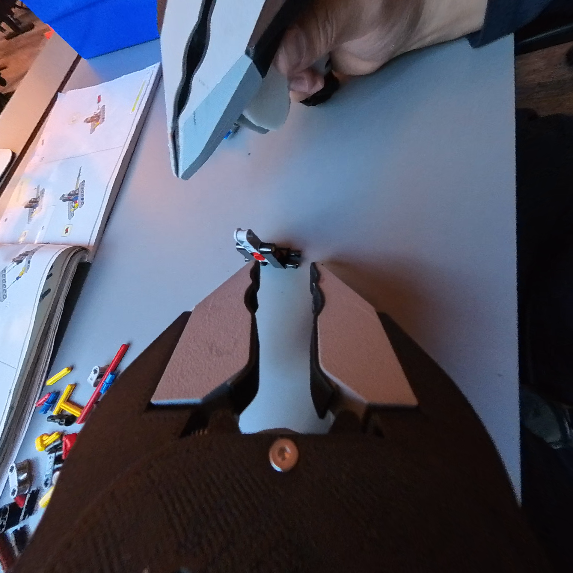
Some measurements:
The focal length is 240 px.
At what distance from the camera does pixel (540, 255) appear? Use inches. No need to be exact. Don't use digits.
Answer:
Eight inches
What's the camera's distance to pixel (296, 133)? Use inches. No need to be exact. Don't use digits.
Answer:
Eight inches
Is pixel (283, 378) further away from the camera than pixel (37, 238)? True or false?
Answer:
False
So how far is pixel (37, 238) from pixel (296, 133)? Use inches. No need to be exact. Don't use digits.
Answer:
Twelve inches
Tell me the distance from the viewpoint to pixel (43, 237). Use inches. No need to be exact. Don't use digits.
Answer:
Ten inches
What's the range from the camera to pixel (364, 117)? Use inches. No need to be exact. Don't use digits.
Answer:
Seven inches
